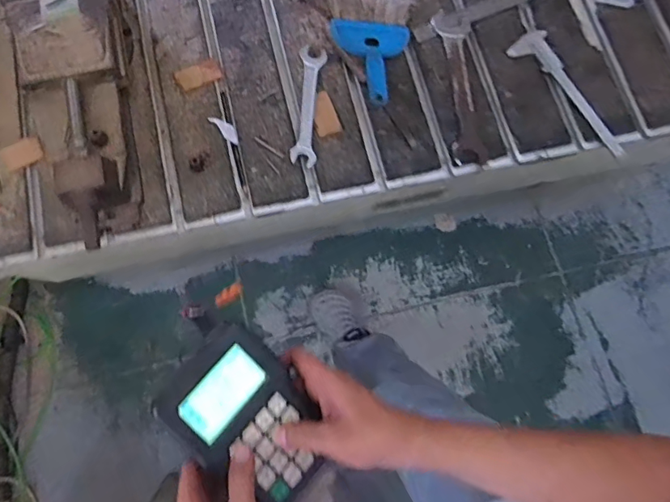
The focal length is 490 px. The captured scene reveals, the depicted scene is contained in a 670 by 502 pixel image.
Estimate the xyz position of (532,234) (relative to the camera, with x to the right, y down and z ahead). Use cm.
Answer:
(56.3, -6.0, 155.5)

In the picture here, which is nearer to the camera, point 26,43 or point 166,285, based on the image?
point 26,43

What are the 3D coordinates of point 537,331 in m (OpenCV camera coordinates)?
(0.553, 0.212, 1.537)

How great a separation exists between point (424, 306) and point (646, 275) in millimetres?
662

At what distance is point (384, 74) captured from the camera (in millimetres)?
719

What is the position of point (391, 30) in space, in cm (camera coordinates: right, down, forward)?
(8.3, -34.2, 73.6)

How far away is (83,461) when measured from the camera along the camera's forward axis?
51.71 inches

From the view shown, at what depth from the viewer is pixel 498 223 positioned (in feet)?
5.099

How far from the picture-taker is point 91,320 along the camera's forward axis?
4.263ft

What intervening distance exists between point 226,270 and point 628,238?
1190mm

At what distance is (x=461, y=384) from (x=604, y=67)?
93.1 centimetres

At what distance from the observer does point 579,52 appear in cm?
80.2

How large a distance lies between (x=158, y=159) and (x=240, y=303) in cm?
79.0

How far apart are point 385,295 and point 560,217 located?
0.575 metres

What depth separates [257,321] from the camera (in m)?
1.417

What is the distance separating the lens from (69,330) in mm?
1316

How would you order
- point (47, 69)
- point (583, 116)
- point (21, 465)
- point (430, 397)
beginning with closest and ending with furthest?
point (47, 69) < point (583, 116) < point (430, 397) < point (21, 465)

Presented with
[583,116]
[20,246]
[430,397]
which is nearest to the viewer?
[20,246]

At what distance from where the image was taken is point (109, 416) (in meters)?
1.323

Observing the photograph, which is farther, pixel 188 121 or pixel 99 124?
pixel 188 121

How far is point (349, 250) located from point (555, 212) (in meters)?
0.623

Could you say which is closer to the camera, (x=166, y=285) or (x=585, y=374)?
(x=166, y=285)

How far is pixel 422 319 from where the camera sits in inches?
58.57
